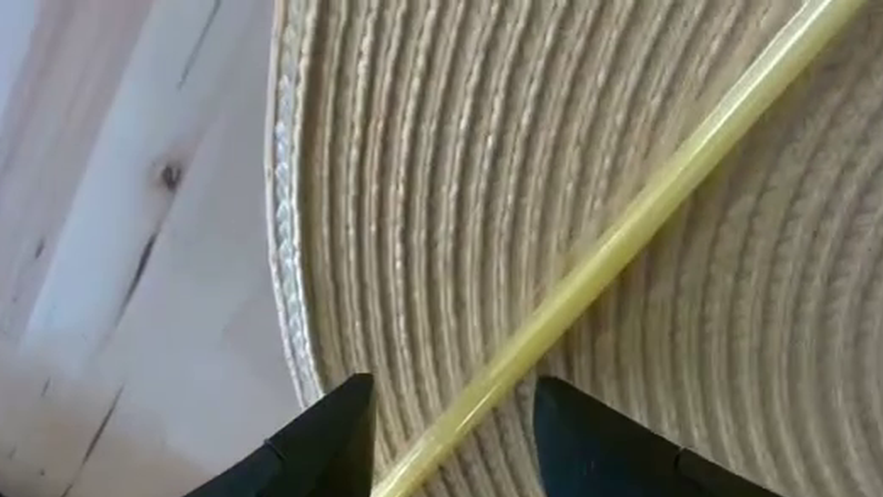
fingertip centering move for the thin yellow utensil handle located at (x=631, y=240): right: 1.2 in / up: 1.3 in
lens-to-thin yellow utensil handle located at (x=631, y=240) distance: 4.0 in
